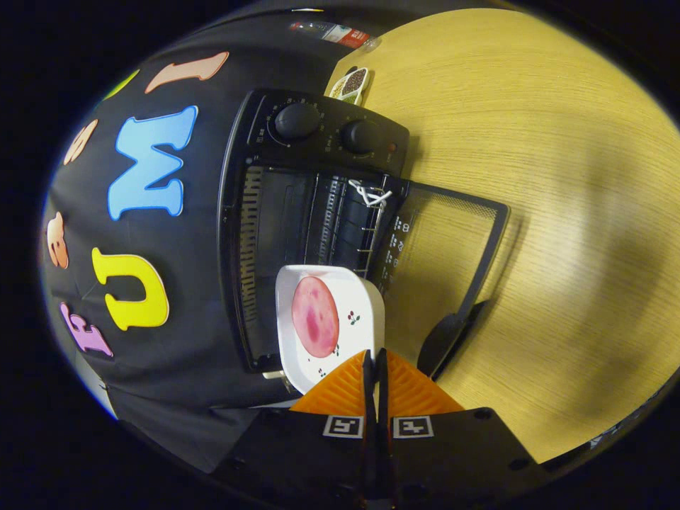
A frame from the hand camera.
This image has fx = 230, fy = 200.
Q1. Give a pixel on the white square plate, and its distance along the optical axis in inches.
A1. (330, 321), 7.3 inches

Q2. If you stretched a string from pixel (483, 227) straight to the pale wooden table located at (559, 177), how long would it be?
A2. 3.3 inches

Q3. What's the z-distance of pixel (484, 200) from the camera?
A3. 4.9 inches

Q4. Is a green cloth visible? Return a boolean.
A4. false

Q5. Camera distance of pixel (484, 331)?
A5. 5.8 inches

